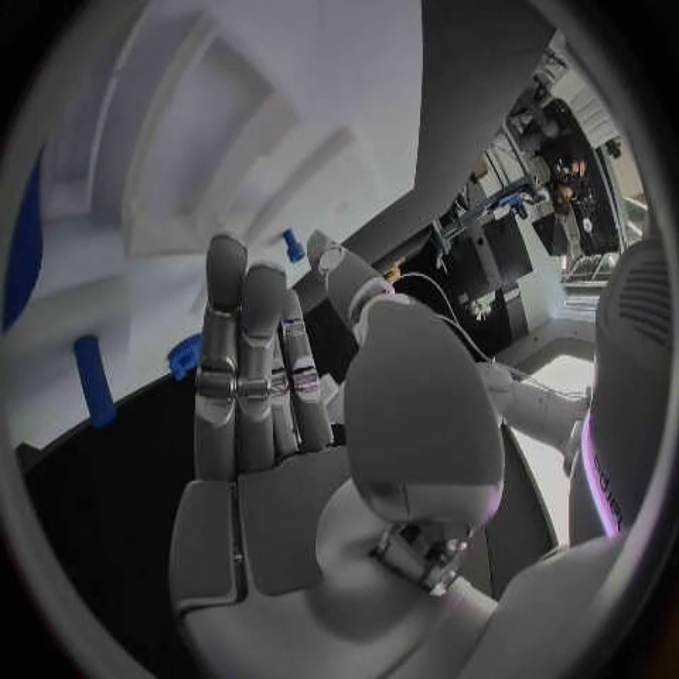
Input: Tell me the distance between the camera and the spot at (303, 197). Tell me briefly.
Output: Maybe 117 mm.
Input: How far back from the lens is the spot at (341, 142)? Tell me briefly.
Output: Approximately 88 mm.
Input: From this vantage point, how far off is the spot at (183, 242)? Answer in a sentence.
Output: The camera is 78 mm from the spot at (183, 242).
Input: Quick check: how far is the spot at (351, 156) from the spot at (178, 269)? Answer in a sentence.
Output: That's roughly 126 mm.
